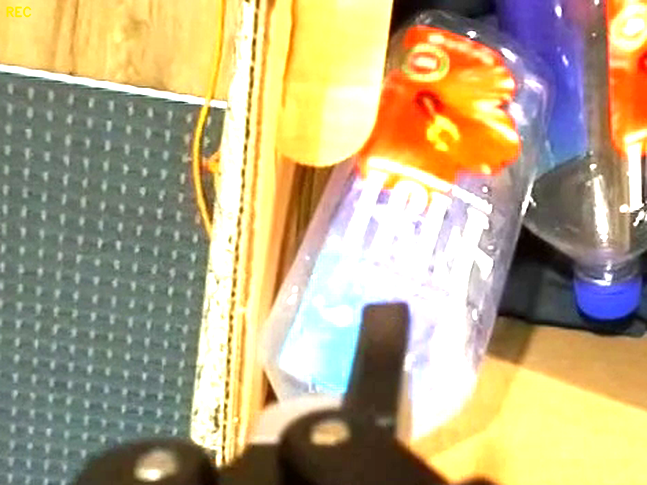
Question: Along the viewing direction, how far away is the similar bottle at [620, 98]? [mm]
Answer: 353 mm

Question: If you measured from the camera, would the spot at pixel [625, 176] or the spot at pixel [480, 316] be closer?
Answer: the spot at pixel [480, 316]

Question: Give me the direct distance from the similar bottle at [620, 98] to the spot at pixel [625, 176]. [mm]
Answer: 34 mm

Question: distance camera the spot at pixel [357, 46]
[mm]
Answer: 296 mm

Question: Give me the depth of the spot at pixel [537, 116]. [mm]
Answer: 347 mm

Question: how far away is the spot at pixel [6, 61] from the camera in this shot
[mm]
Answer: 1442 mm

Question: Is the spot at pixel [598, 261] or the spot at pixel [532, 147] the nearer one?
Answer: the spot at pixel [532, 147]

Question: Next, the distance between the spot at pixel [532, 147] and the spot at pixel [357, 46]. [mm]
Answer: 79 mm

